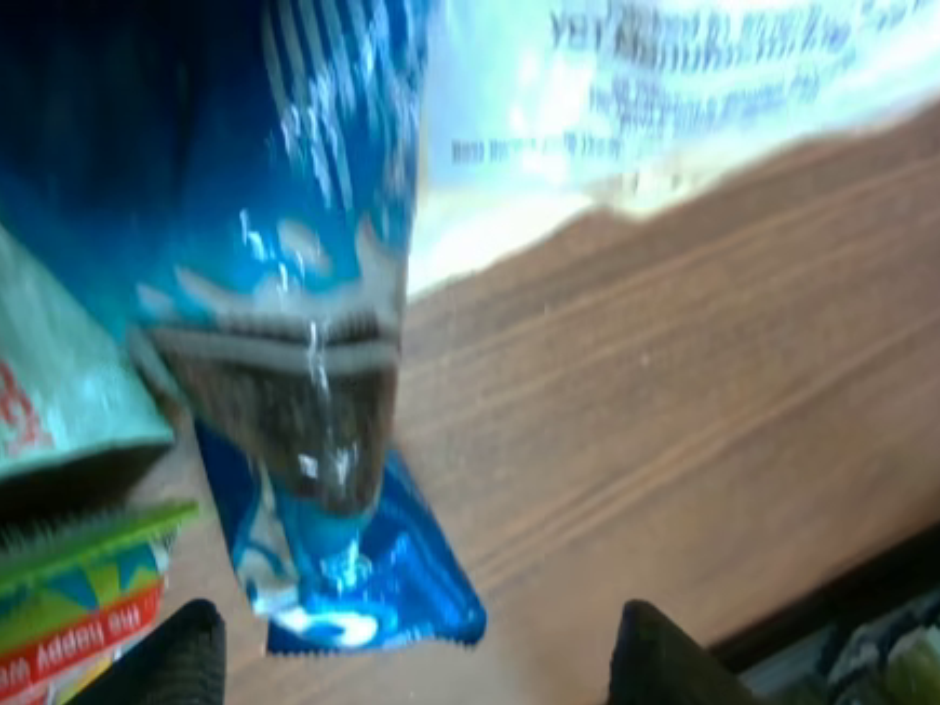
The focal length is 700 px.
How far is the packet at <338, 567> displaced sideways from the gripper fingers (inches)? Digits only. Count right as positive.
-0.5

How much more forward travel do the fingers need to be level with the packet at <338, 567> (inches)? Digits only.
1.5

